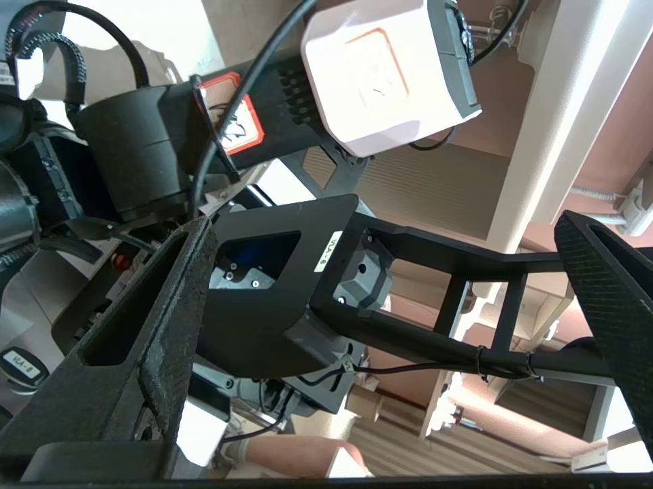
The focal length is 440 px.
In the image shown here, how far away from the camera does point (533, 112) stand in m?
0.694

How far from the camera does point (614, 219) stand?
1.290 m

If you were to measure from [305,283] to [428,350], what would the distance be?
0.103 meters

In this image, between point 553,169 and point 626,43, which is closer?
point 626,43

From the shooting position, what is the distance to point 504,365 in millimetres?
268

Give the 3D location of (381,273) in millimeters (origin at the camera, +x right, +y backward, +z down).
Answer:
(43, -352, 23)

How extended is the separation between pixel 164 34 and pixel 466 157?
0.901m

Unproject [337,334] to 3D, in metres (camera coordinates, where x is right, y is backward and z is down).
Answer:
(0.008, -0.336, 0.069)

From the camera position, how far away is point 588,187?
1.350 metres

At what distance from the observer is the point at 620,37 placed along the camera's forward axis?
0.581m

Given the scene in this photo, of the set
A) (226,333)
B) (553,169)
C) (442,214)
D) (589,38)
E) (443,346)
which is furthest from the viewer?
(442,214)

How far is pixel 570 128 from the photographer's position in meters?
0.717

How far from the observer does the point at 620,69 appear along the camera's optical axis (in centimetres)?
61.9

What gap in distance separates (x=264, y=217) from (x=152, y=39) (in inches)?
26.35

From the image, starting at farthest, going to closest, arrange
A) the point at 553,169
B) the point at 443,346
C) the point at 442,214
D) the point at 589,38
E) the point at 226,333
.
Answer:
the point at 442,214 > the point at 553,169 > the point at 589,38 > the point at 226,333 > the point at 443,346

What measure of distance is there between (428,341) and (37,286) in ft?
1.560

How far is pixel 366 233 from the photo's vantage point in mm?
348

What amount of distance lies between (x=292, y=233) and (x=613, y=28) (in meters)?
0.523

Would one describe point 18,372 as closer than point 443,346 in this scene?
No

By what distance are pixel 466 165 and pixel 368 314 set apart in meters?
1.166

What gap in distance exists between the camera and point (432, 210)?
1376 millimetres

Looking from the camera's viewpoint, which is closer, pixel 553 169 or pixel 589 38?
pixel 589 38

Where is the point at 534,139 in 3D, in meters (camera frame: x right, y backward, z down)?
(0.350, -0.733, -0.178)
